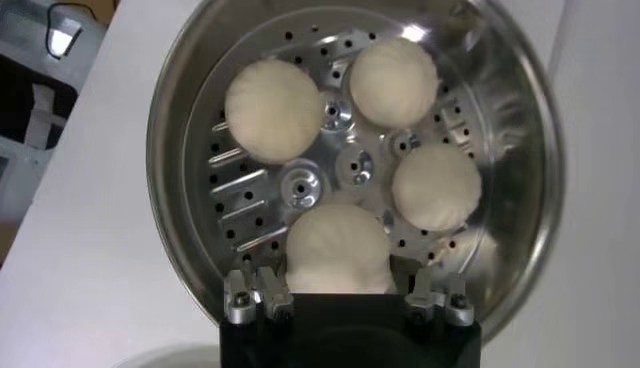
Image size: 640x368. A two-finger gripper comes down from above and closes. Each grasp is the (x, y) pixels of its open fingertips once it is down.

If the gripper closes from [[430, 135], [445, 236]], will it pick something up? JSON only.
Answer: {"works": true}

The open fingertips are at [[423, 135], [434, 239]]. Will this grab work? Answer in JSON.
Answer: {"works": true}

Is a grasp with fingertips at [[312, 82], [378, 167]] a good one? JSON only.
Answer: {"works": false, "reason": "misses"}

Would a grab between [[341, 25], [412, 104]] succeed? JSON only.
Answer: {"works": false, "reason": "finger_hits_object"}

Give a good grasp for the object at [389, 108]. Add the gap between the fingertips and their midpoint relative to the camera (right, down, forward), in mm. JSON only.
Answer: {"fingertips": [[355, 47], [420, 129]], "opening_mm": 90, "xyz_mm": [56, -83, 281]}

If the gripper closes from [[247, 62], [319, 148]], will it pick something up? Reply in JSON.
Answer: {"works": true}

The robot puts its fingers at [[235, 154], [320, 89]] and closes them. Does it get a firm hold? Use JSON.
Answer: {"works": true}

